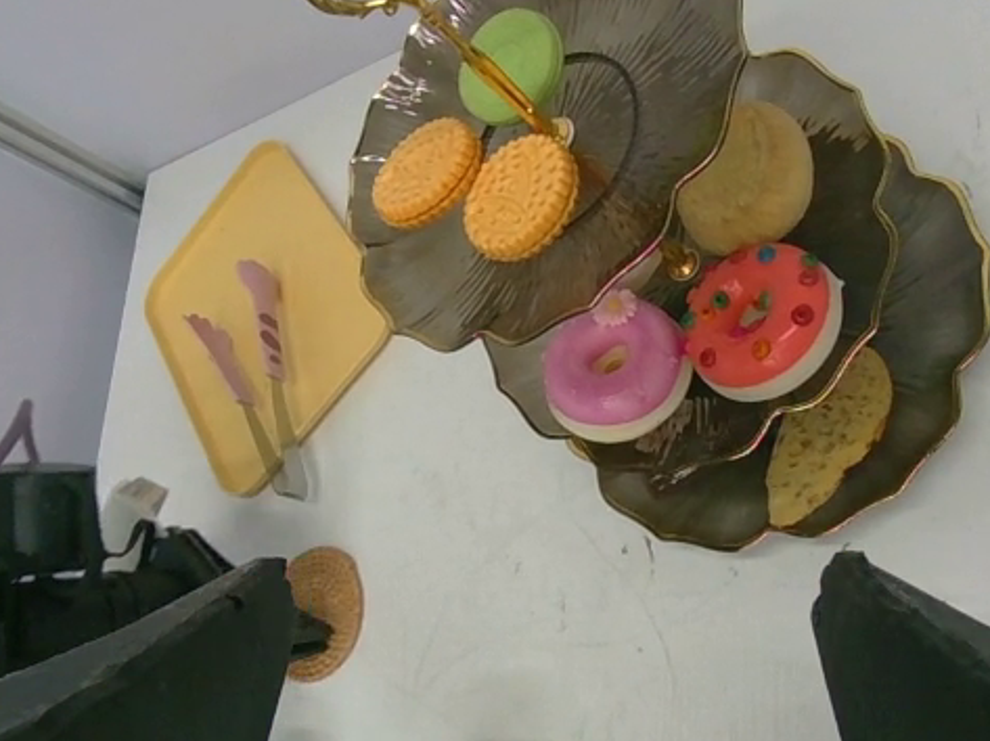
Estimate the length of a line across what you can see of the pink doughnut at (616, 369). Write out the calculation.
True size ≈ 6.5 cm
Opposite edges: (553, 410), (679, 331)
Size in pixels = √((679 − 553)² + (410 − 331)²) = 149 px
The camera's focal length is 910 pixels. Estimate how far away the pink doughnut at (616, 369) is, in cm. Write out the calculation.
Distance from the camera = focal length × true size / size in pixels = 910 × 6.5 / 149 = 39.7 cm
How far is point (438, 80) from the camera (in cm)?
35.7
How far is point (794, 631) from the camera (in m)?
0.477
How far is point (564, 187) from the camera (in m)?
0.307
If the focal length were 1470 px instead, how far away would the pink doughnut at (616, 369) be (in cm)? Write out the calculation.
Distance from the camera = focal length × true size / size in pixels = 1470 × 6.5 / 149 = 64.1 cm
